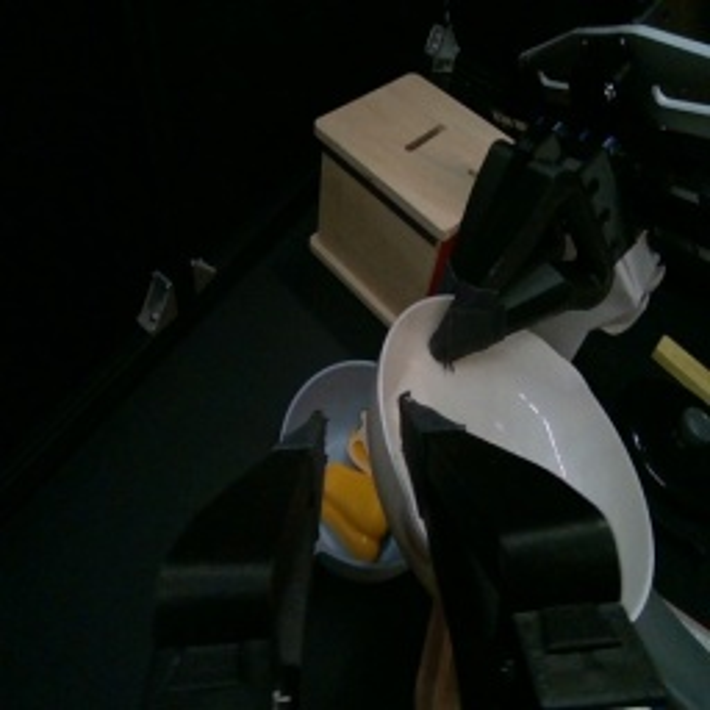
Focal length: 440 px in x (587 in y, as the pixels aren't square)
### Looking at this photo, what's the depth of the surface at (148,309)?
About 33.8 centimeters.

